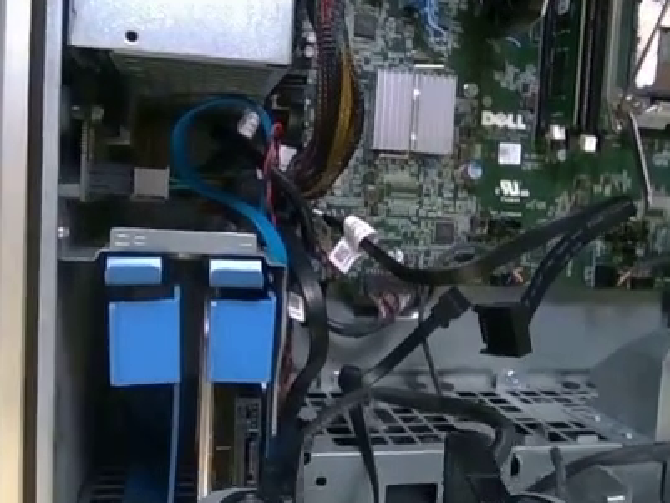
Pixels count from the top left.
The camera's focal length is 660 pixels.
Could you work out the distance between the point at (x=570, y=264) and the point at (x=306, y=303), in centimetres?
20.2 cm
Compare the depth of the point at (x=17, y=320) and the point at (x=59, y=193). Which is farther?
the point at (x=17, y=320)
How far would I have to move to get from the point at (x=17, y=320) to the point at (x=59, y=193) in a straight line, in centimetres?
17.7 cm
Depth to the point at (x=216, y=44), please. In centimetres, please.
18.8 cm
Of the point at (x=431, y=500) and the point at (x=570, y=264), which lies nearer to the camera?
the point at (x=431, y=500)
Let me know the depth of the point at (x=236, y=279). In centimetres, please.
20.1 cm
